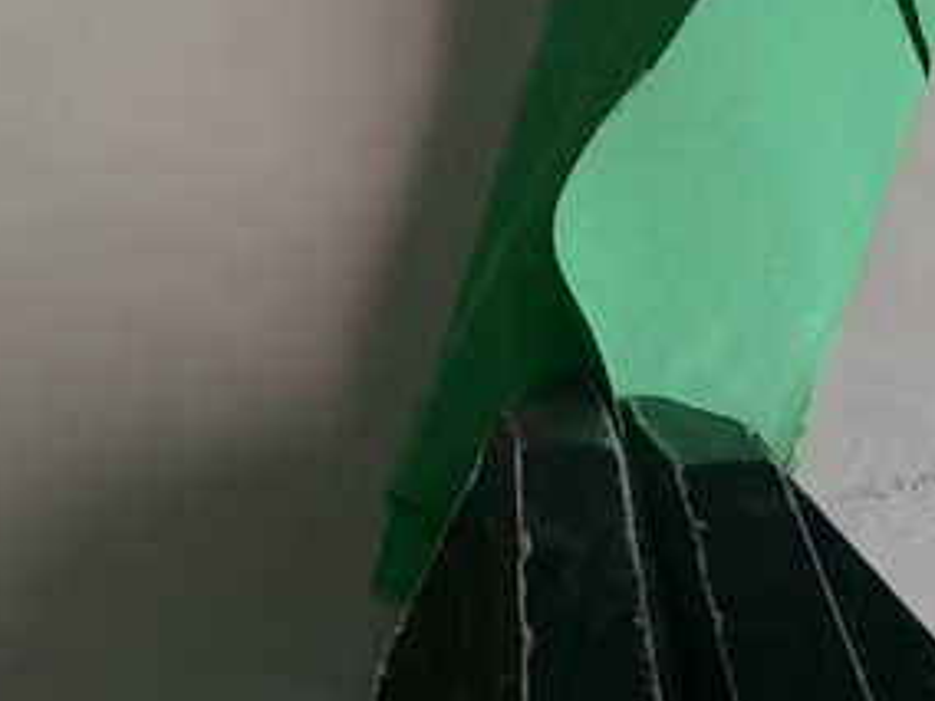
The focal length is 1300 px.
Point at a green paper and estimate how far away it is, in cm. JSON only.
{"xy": [706, 146], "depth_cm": 10.9}
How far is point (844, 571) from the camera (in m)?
0.07
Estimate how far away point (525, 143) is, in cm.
11.1
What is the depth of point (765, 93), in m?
0.11
